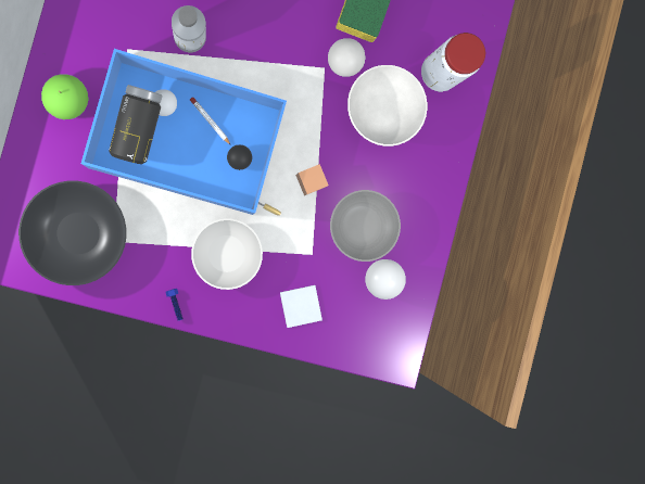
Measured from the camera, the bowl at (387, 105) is 1.29 metres away.
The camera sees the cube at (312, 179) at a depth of 1.23 metres.
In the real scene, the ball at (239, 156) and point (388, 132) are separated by 0.28 metres, point to point.
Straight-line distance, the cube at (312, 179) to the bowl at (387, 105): 0.21 metres.
